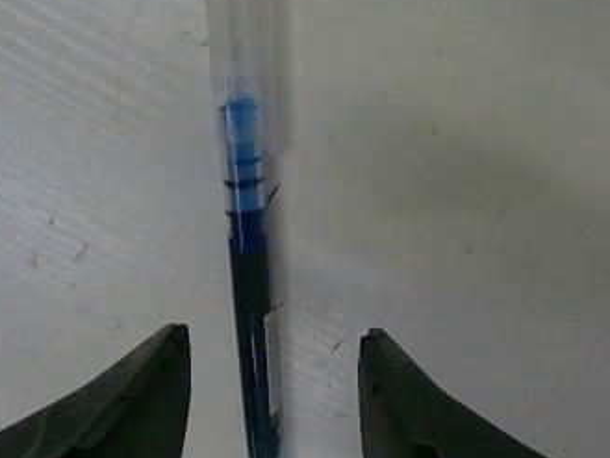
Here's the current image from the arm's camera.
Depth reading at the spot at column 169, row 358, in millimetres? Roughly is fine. roughly 125 millimetres
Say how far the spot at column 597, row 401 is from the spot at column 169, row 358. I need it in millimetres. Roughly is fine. roughly 119 millimetres
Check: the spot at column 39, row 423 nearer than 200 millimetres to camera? yep
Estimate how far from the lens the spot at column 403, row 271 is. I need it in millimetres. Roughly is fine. roughly 180 millimetres
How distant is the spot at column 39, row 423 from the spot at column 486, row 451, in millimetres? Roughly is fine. roughly 56 millimetres
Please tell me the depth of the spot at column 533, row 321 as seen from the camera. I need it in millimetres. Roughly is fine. roughly 181 millimetres
